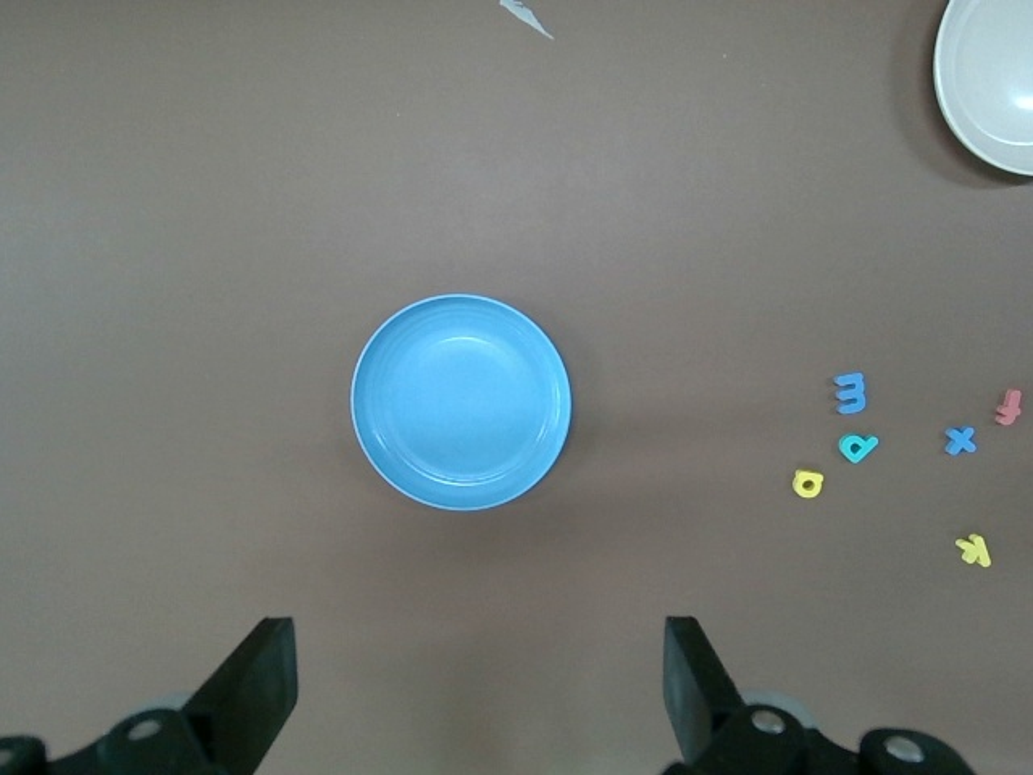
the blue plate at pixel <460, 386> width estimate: 196 mm
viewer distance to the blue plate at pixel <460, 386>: 577 mm
